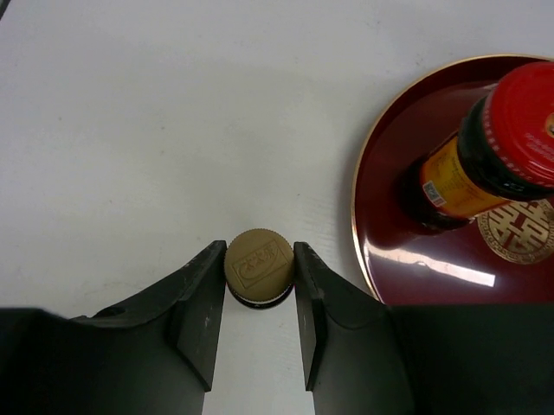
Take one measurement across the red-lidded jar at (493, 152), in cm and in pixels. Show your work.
Real span: about 5.7 cm
Opposite edges: (463, 120), (538, 199)
Span in the image = sqrt((538 - 463)^2 + (199 - 120)^2) = 109 px
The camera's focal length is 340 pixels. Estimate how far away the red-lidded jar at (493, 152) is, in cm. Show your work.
Distance = focal length * real span / span in the image = 340 * 5.7 / 109 = 17.8 cm
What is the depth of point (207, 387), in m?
0.109
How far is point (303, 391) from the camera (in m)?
0.260
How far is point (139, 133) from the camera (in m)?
0.311
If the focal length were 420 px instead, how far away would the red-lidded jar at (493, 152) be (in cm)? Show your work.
Distance = focal length * real span / span in the image = 420 * 5.7 / 109 = 22.0 cm
